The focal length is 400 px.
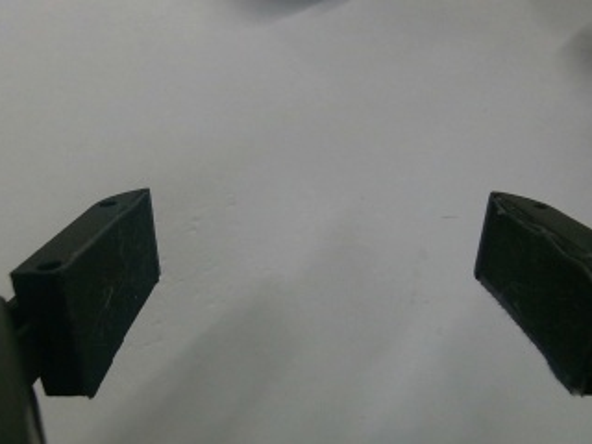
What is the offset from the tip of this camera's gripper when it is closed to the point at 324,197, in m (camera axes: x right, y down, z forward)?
(0.009, -0.006, 0.067)

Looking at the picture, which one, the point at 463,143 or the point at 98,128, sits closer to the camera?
the point at 98,128

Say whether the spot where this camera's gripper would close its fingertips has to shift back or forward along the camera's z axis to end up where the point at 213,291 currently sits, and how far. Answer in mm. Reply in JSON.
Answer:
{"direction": "forward", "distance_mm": 40}

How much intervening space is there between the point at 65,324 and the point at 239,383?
7.6 centimetres

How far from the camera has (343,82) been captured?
8.47 inches

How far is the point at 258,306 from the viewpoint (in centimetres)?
14.6

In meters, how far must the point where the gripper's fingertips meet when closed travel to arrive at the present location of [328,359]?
0.06

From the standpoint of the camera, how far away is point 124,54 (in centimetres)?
20.9

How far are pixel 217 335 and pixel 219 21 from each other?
0.18 metres

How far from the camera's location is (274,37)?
0.23 m

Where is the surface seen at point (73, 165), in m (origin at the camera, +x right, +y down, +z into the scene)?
(-0.095, -0.024, 0.169)

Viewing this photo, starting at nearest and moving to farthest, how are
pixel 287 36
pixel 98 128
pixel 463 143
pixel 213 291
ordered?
pixel 213 291 → pixel 98 128 → pixel 463 143 → pixel 287 36

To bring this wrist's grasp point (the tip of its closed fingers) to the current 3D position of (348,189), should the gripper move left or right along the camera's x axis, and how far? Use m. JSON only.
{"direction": "right", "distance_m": 0.020}

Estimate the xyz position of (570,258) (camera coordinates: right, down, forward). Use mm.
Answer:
(50, 7, 73)

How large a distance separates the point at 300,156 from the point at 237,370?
0.10m

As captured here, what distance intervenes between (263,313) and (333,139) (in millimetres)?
92

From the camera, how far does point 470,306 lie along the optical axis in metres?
0.15

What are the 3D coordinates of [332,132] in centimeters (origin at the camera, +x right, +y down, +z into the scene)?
(1.7, -4.3, 19.5)

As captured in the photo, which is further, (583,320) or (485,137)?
(485,137)

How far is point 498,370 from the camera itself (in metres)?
0.14

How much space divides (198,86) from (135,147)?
49mm

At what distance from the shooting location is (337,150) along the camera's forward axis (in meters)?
0.19

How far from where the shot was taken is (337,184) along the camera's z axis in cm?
17.9

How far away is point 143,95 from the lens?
0.20 m

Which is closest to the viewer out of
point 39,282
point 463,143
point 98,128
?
point 39,282

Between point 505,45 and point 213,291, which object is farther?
point 505,45

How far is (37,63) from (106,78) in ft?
0.12
